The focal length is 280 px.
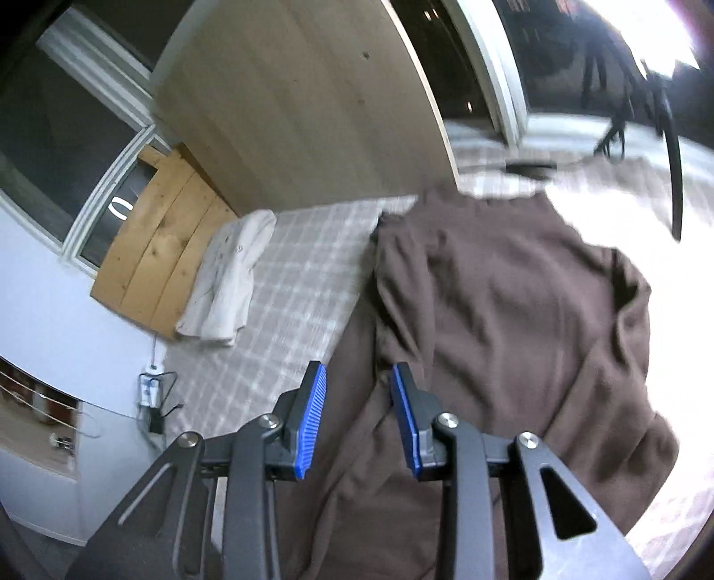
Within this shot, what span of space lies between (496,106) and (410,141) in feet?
0.469

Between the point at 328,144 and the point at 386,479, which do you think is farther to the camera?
the point at 328,144

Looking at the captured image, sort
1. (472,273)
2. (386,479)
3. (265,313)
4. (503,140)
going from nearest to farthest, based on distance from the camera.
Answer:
(386,479) → (472,273) → (503,140) → (265,313)

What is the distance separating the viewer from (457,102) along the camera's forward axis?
31.9 cm

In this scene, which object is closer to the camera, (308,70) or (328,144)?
(308,70)

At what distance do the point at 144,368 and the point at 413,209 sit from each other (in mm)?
699

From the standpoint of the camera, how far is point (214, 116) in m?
0.372

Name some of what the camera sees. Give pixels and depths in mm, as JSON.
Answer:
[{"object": "wooden headboard", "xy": [156, 250], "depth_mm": 512}, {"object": "folded white garment", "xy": [228, 281], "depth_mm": 428}, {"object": "charger", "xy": [152, 393], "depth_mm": 497}]

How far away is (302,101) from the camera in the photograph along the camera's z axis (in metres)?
0.291

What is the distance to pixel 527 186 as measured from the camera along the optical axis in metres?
0.256

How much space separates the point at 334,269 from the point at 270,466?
314mm

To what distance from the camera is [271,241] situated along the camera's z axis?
1.632 feet

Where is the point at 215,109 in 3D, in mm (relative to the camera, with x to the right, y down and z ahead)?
(-252, -333, 356)

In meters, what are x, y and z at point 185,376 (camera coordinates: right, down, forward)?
(-0.354, 0.166, 0.470)

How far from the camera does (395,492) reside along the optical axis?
17.1cm

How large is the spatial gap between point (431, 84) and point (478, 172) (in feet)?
0.533

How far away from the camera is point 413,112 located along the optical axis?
0.821ft

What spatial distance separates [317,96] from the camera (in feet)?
0.910
